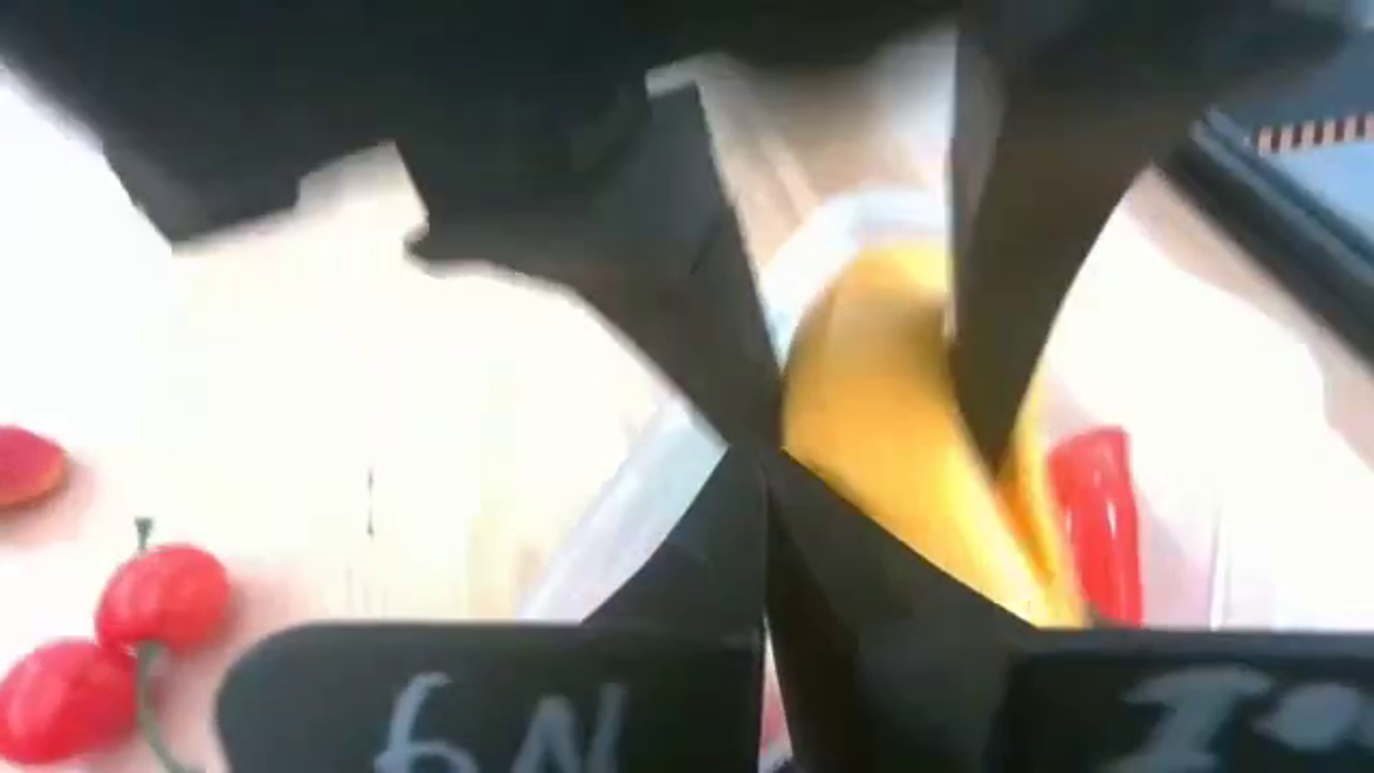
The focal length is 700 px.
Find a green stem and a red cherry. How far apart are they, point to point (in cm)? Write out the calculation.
Green stem: at (151, 651), depth: about 16.3 cm
Red cherry: at (164, 600), depth: about 16.4 cm
Offset across the image: about 1.2 cm
Depth offset = 16.4 - 16.3 = 0.1 cm
Total distance = sqrt(offset across the image^2 + depth offset^2) = sqrt(1.2^2 + 0.1^2) = 1.2 cm
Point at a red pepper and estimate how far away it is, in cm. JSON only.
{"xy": [1089, 460], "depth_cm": 19.4}
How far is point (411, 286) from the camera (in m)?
0.258
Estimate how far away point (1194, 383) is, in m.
0.232
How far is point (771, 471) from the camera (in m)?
0.098
